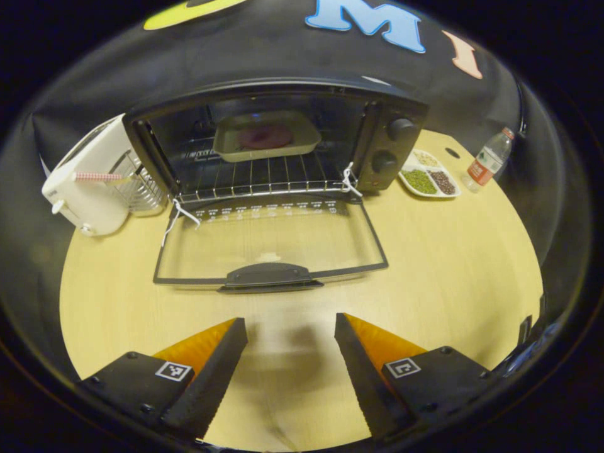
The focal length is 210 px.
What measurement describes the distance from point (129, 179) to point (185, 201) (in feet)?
0.324

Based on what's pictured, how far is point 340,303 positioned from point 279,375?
0.123 metres

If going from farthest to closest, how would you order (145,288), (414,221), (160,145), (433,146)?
1. (433,146)
2. (414,221)
3. (145,288)
4. (160,145)

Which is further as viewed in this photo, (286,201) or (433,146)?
(433,146)

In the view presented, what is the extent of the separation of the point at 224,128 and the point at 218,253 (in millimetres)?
249

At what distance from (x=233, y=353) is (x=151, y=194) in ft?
0.945

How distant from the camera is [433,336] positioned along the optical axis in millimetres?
191

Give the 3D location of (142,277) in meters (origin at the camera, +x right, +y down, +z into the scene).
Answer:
(-0.233, 0.085, 0.218)

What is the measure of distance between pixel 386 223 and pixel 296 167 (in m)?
0.174

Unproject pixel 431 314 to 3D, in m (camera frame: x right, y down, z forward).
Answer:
(0.182, 0.134, 0.211)

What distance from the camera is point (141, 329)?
6.81 inches

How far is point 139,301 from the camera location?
7.76 inches

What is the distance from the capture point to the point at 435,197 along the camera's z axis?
33.2cm

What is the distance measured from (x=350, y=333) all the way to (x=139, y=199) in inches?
13.34

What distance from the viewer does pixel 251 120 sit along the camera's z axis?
0.312 meters

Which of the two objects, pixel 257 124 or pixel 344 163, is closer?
pixel 344 163

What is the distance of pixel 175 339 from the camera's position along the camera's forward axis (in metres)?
0.176

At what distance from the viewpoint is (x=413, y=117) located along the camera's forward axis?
17.4 cm

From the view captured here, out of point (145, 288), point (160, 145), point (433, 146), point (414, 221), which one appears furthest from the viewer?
point (433, 146)

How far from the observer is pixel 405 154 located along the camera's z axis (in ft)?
0.739

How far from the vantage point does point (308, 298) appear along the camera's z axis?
0.224 meters

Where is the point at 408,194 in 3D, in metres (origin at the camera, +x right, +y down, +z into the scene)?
(0.196, -0.066, 0.330)
